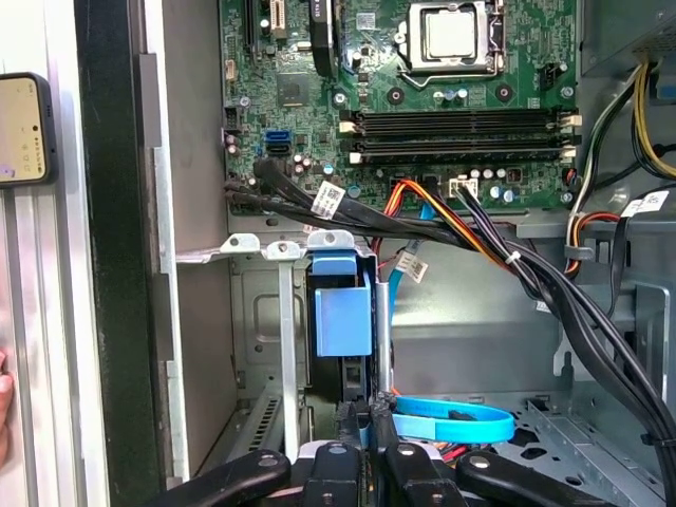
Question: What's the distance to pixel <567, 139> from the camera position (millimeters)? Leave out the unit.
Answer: 273

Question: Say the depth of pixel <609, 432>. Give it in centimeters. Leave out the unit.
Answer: 27

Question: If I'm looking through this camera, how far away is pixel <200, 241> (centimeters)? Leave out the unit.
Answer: 24

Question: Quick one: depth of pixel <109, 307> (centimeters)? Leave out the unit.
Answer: 14

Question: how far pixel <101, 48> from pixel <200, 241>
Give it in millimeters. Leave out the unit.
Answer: 116

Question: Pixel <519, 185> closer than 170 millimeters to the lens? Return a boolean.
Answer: false

